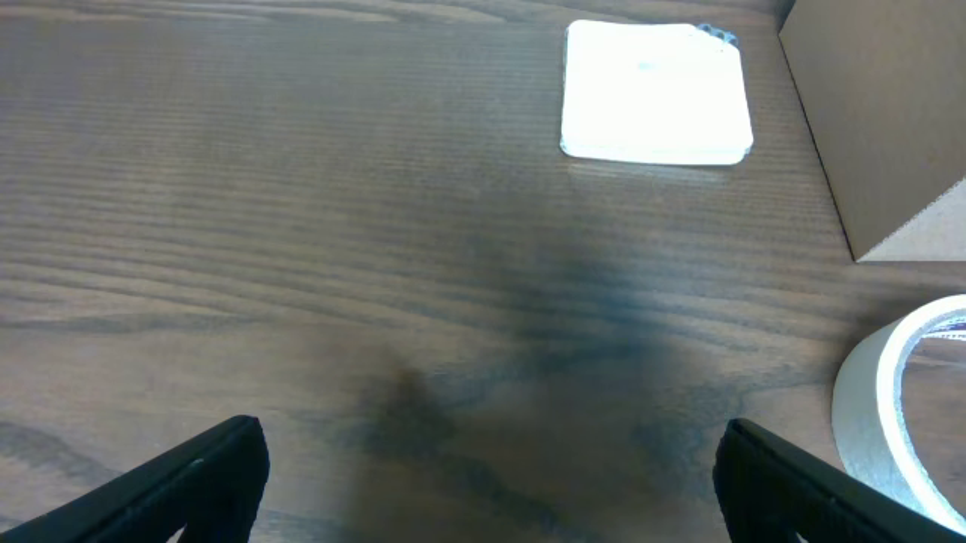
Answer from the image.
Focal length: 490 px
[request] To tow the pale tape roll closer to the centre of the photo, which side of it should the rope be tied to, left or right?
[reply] Left.
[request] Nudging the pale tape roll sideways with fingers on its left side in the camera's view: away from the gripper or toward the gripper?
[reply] Away from the gripper.
